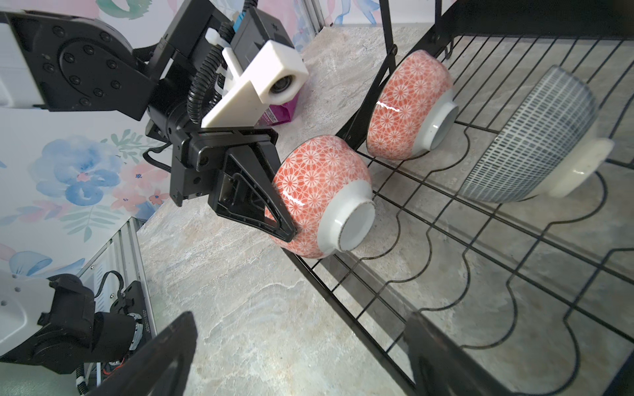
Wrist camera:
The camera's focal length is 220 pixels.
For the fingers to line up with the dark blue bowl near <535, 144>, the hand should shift 167 mm right.
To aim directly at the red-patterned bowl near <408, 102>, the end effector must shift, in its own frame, up.
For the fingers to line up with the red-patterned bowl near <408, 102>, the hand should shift 103 mm right.
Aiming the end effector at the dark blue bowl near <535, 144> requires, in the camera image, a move up.
